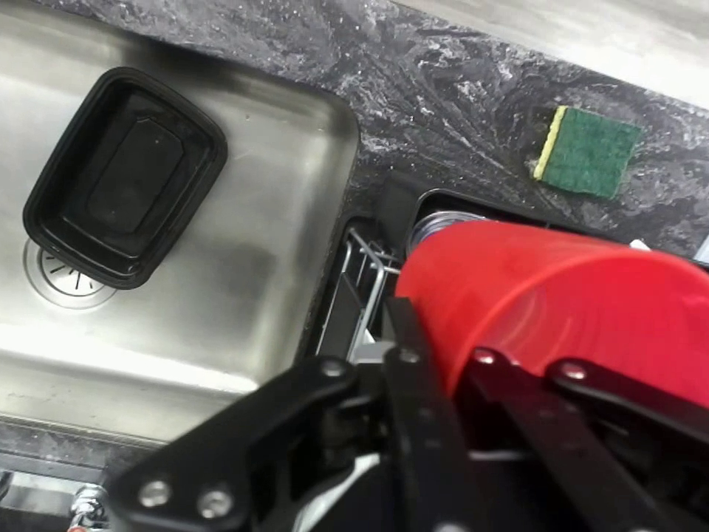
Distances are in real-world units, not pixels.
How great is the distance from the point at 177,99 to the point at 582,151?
1.364 ft

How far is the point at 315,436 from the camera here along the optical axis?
121mm

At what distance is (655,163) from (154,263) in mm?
535

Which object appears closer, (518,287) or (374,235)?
(518,287)

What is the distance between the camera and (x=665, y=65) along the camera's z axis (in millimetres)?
549

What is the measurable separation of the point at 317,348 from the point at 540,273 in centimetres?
36.9

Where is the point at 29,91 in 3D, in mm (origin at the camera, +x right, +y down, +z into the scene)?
(-354, -190, 571)

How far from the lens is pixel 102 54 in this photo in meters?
0.569

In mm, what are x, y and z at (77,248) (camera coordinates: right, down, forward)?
(-312, -20, 593)

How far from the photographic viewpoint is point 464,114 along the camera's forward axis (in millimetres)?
509

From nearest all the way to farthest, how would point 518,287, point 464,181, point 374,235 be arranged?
point 518,287
point 374,235
point 464,181

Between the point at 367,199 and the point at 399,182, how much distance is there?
8.8 cm

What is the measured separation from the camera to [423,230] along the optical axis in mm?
379

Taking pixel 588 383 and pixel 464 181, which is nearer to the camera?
pixel 588 383

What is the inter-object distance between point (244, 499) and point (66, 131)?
58.5 centimetres

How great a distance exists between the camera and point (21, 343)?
25.16 inches

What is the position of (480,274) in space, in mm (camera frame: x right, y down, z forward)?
(33, 2, 146)

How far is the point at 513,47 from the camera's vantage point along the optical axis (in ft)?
1.640

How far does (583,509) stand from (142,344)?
2.174ft

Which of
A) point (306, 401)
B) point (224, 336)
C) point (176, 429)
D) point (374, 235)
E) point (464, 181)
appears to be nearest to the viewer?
point (306, 401)

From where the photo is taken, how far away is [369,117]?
1.629ft

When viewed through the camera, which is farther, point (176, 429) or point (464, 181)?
point (176, 429)

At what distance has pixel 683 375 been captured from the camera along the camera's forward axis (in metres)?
0.168
